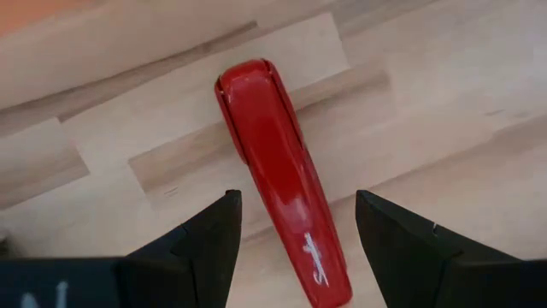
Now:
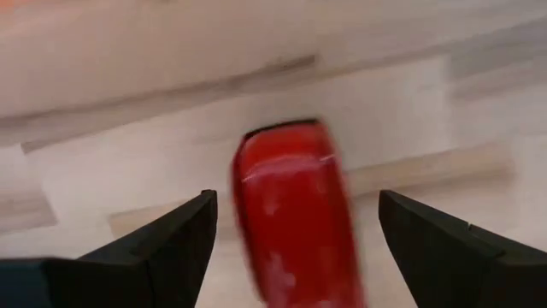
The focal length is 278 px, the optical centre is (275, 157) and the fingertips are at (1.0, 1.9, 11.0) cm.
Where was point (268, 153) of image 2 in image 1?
[237, 75]
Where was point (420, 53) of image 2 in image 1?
[315, 12]
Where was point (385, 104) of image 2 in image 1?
[301, 46]
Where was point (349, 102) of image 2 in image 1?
[278, 47]
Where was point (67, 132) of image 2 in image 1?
[92, 101]
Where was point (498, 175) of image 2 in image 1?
[381, 82]
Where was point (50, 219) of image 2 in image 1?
[85, 171]
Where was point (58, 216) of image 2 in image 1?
[90, 167]
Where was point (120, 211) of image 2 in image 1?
[136, 155]
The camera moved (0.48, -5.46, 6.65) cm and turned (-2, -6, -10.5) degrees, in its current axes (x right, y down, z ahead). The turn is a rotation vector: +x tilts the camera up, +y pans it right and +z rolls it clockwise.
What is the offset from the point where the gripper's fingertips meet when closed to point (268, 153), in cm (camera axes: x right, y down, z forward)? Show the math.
Same point in image 1: (237, 75)
Lens distortion: small
Without the rotation = (237, 75) rotated by (2, 6, 10.5) degrees = (282, 62)
Parallax in y = 62 − 153 = -91 px
Pixels from centre = 62 − 157 = -95 px
Depth = (focal length × move down − pixels from centre × move ahead) ÷ parallax = (278 × (-5.46) − (-95) × 6.65) ÷ (-91) = (-1517.88 − (-631.75)) ÷ (-91) = -886.13 ÷ (-91) = 9.7 cm
Right of the camera = (x − centre x) × depth ÷ focal length = (268 − 275) × 9.7 ÷ 278 = -0.2 cm
Down from the camera = (y − centre y) × depth ÷ focal length = (153 − 157) × 9.7 ÷ 278 = -0.1 cm
Offset = (right, down, depth) − fingertips = (-0.2, -0.1, 9.7) − (1.0, 1.9, 11.0) = (-1.2, -2.0, -1.3) cm
Between the fingers? no
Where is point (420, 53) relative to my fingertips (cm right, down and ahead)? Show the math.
Same point in image 1: (315, 12)
Lens distortion: small
Without the rotation = (315, 12) rotated by (2, 6, 10.5) degrees = (374, 8)
Parallax in x = 374 − 420 = -46 px
Pixels from centre = 374 − 275 = 99 px
Depth = (focal length × move right − pixels from centre × move ahead) ÷ parallax = (278 × 0.48 − 99 × 6.65) ÷ (-46) = (133.44 − 658.35) ÷ (-46) = -524.91 ÷ (-46) = 11.4 cm
Right of the camera = (x − centre x) × depth ÷ focal length = (420 − 275) × 11.4 ÷ 278 = 5.9 cm
Down from the camera = (y − centre y) × depth ÷ focal length = (53 − 157) × 11.4 ÷ 278 = -4.3 cm
Offset = (right, down, depth) − fingertips = (5.9, -4.3, 11.4) − (1.0, 1.9, 11.0) = (4.9, -6.2, 0.4) cm
Between the fingers? no
